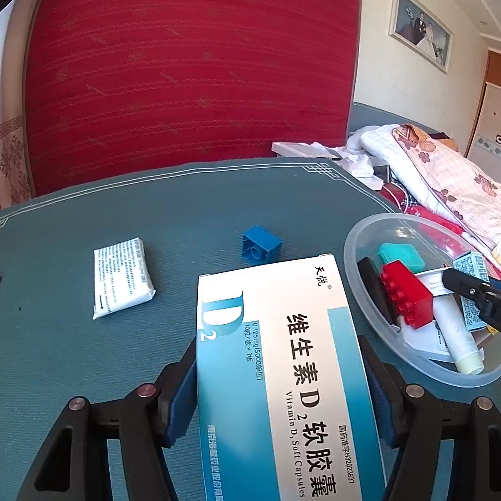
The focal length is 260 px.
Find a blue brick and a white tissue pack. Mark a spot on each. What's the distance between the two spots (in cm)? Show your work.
Blue brick: at (262, 245), depth ≈ 22.7 cm
White tissue pack: at (122, 279), depth ≈ 19.0 cm
Offset across the image ≈ 12.2 cm
Depth offset = 22.7 - 19.0 = 3.7 cm
Total distance = sqrt(offset across the image^2 + depth offset^2) = sqrt(12.2^2 + 3.7^2) = 12.7 cm
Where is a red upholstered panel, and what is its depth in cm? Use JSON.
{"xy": [190, 79], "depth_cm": 79.8}
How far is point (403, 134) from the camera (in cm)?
131.4
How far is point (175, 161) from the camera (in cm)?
98.3
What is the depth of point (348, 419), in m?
0.08
